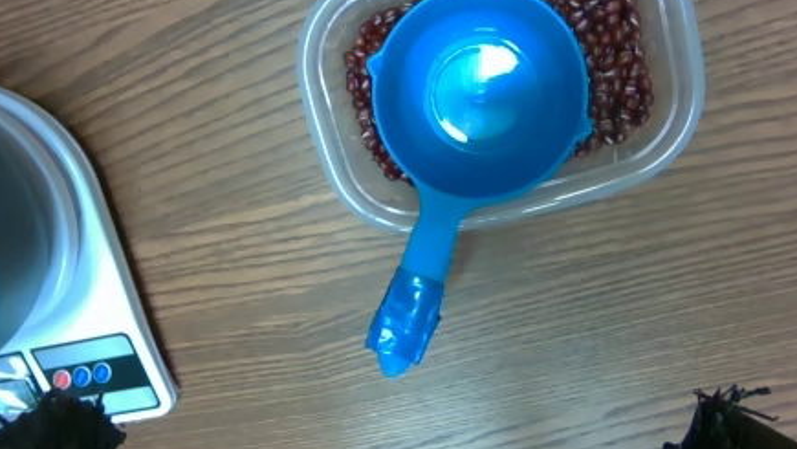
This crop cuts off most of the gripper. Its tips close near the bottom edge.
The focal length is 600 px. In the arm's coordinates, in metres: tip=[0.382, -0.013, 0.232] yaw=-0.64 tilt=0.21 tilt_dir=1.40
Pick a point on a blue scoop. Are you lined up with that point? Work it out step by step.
Blue scoop: pixel (480, 74)
Spot straight below the gripper: (439, 205)
Gap right in the picture: about 0.016 m
Gap up in the picture: about 0.053 m
Picture right, in the arm's axes = (cos(yaw), sin(yaw)) = (cos(-0.64), sin(-0.64)) = (0.802, -0.597)
Picture up, in the arm's axes = (-sin(yaw), cos(yaw)) = (0.597, 0.802)
Move = gap right * picture right + gap up * picture up = 0.016 * (0.802, -0.597) + 0.053 * (0.597, 0.802) = (0.044, 0.033) m
Target = tip + move = (0.382, -0.013) + (0.044, 0.033) = (0.426, 0.020) m
Distance to move = sqrt(0.044^2 + 0.033^2) = 0.055 m
Lined up (within 0.02 m)? 0.055 >= 0.02, so no
